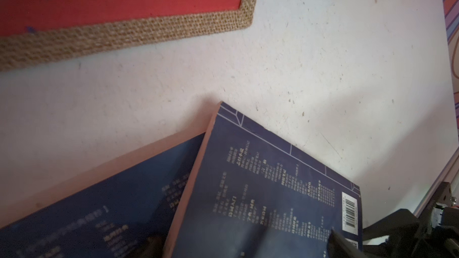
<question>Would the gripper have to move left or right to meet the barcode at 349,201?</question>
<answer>Right, no doubt.</answer>
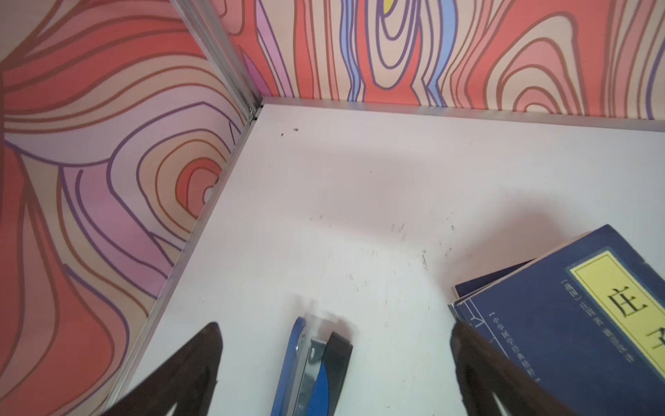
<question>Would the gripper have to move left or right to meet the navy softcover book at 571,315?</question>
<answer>Right, no doubt.</answer>
